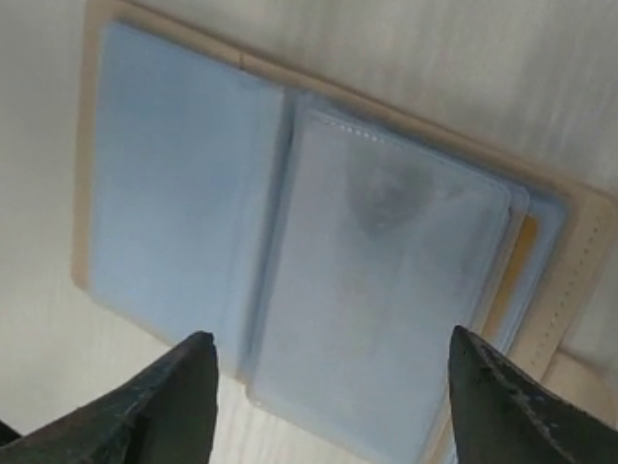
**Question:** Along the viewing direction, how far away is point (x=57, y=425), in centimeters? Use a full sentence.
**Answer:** From where the picture was taken, point (x=57, y=425) is about 9.5 cm away.

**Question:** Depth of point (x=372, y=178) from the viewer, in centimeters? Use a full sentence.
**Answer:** Point (x=372, y=178) has a depth from the camera of 17.2 cm.

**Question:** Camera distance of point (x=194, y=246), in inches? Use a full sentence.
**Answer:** Relative to the camera, point (x=194, y=246) sits at a depth of 8.5 in.

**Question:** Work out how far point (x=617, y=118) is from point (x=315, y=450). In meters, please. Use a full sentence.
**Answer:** Going straight from point (x=617, y=118) to point (x=315, y=450) covers 0.140 m.

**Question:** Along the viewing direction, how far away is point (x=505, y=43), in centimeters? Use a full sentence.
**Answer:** Point (x=505, y=43) appears at a camera distance of 15.1 cm.

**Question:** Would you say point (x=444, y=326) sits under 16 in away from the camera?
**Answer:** Yes

